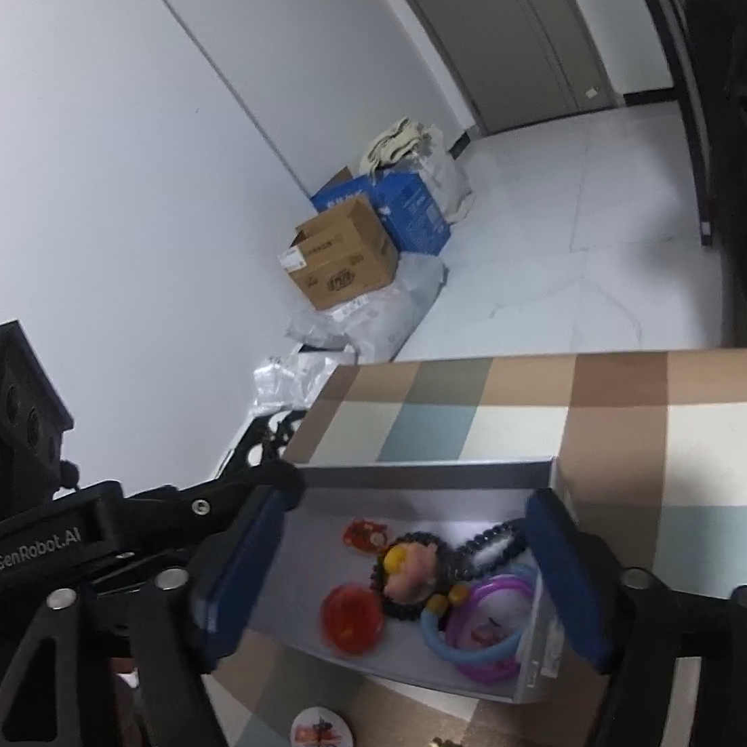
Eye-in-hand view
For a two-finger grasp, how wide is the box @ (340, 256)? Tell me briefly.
28.5 centimeters
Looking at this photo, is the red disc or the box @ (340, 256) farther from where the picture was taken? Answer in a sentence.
That's the box.
